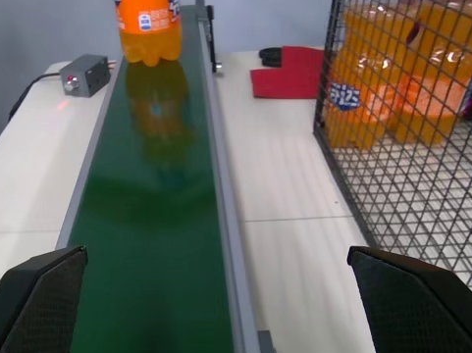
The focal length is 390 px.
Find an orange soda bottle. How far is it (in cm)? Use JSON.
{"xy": [148, 13], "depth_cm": 38.1}
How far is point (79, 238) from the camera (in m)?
0.210
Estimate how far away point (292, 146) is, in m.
0.394
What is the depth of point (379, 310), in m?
0.089
